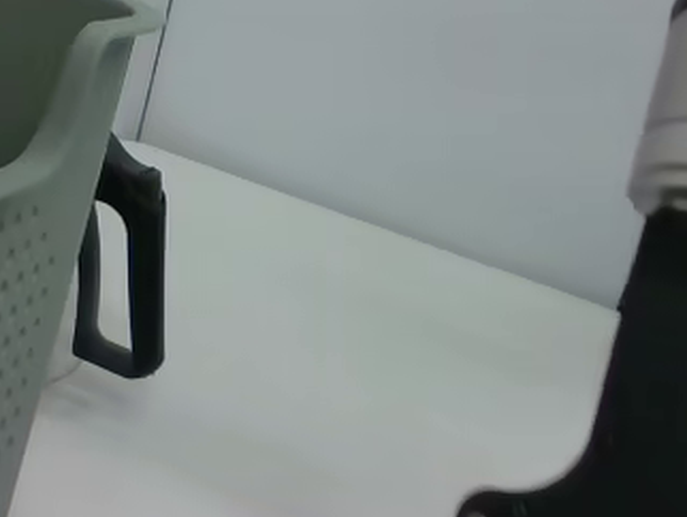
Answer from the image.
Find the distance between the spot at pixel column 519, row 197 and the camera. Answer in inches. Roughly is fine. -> 36 in
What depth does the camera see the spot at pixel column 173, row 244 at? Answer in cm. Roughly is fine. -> 78 cm
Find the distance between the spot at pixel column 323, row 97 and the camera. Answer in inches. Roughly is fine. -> 37 in
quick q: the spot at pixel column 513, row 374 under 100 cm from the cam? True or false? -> True
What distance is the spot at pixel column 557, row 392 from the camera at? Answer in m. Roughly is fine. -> 0.73 m
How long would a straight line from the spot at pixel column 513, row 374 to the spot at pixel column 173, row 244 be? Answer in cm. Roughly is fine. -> 21 cm
